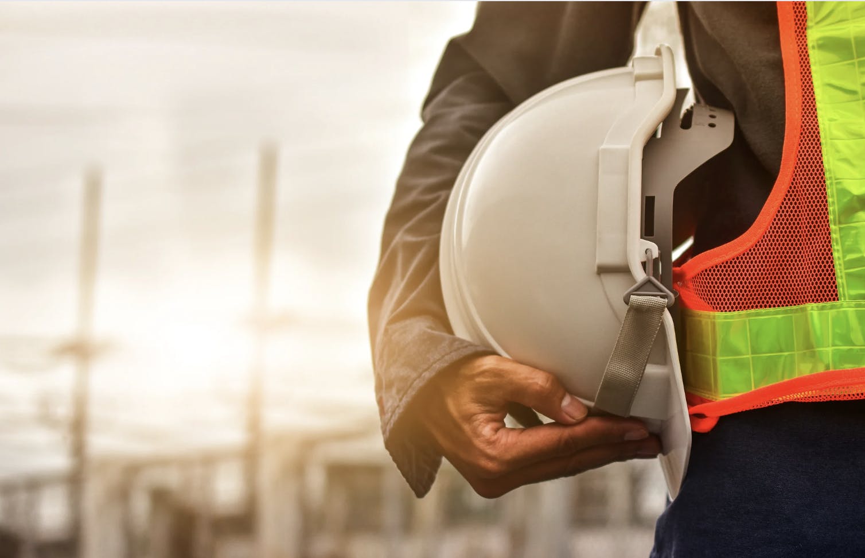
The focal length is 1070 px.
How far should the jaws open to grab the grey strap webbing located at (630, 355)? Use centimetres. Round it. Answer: 2
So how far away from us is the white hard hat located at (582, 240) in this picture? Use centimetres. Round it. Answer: 68
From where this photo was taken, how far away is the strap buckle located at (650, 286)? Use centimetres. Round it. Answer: 64
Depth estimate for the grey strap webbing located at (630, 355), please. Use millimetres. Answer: 652
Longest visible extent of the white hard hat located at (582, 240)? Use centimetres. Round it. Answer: 28
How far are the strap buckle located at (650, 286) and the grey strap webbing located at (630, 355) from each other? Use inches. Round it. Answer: 2
